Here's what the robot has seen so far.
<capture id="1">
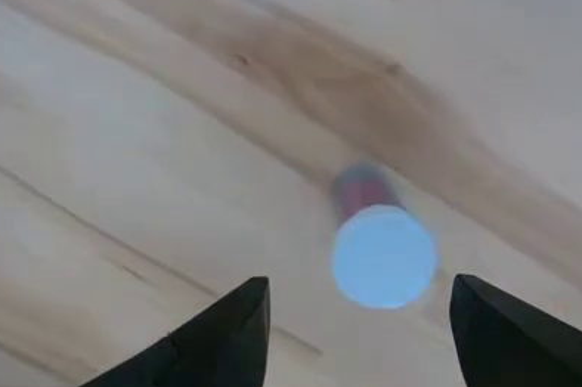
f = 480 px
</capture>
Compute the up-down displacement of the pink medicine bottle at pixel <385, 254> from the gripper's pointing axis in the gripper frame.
0.3 centimeters up
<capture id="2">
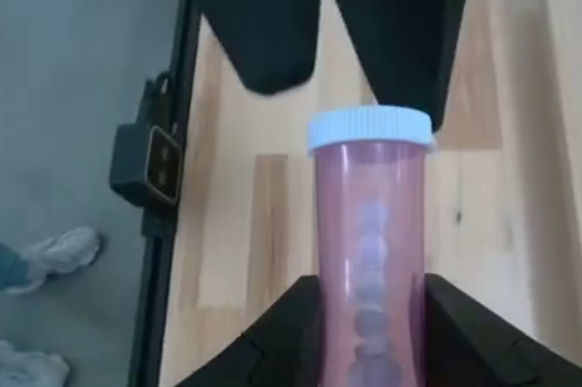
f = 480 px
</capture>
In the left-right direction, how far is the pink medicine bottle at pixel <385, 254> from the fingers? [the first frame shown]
0.6 centimeters right
